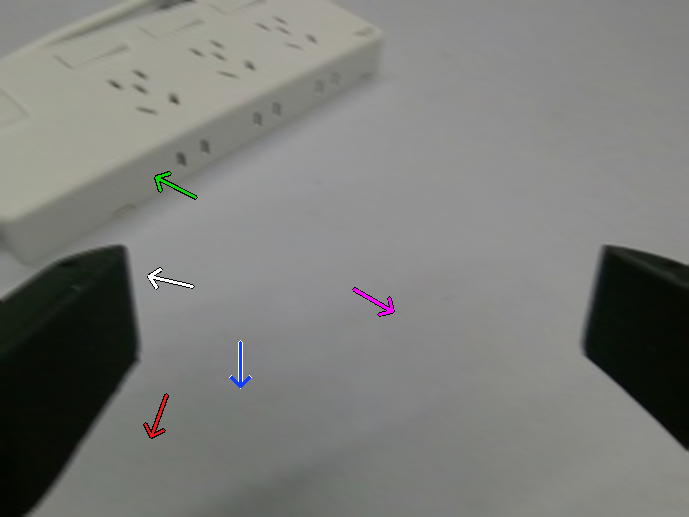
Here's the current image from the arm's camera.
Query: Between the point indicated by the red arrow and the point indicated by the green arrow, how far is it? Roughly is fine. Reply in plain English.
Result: Somewhere around 10 cm.
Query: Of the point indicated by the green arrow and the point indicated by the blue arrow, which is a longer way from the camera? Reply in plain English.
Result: It's the point indicated by the green arrow.
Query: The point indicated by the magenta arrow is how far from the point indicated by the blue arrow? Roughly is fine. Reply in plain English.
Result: Estimated: 6 cm.
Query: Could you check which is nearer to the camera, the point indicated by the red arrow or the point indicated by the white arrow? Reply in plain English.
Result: Should be the point indicated by the red arrow.
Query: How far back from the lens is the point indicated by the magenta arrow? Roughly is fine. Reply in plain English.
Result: I'd say 18 cm.
